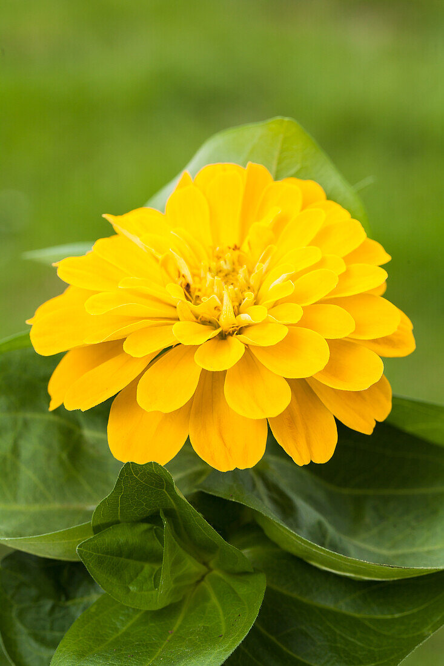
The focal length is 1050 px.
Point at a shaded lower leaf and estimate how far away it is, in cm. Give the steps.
Position in the image: (155, 543)
Opposite edges: (94, 512), (260, 596)
Size in pixels = √((260 - 94)² + (596 - 512)²) = 186 px
True size ≈ 3.9 cm
Depth = focal length · true size / size in pixels = 1050 · 3.9 / 186 = 22.0 cm
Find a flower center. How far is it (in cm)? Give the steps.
Position in the image: (220, 288)
Opposite edges: (215, 326), (226, 247)
Size in pixels = √((226 - 215)² + (326 - 247)²) = 80 px
True size ≈ 1.8 cm
Depth = focal length · true size / size in pixels = 1050 · 1.8 / 80 = 23.6 cm
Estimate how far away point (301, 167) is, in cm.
26.4
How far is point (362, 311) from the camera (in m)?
0.219
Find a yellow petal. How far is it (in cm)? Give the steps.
Position in the image: (224, 428)
Opposite edges: (198, 382), (245, 467)
Size in pixels = √((245 - 198)² + (467 - 382)²) = 97 px
True size ≈ 1.9 cm
Depth = focal length · true size / size in pixels = 1050 · 1.9 / 97 = 20.6 cm
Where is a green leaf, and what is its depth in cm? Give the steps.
Position in the image: (274, 155)
Opposite edges: (198, 150), (351, 186)
Size in pixels = √((351 - 198)² + (186 - 150)²) = 157 px
True size ≈ 4.0 cm
Depth = focal length · true size / size in pixels = 1050 · 4.0 / 157 = 26.8 cm
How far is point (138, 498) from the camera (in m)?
0.213
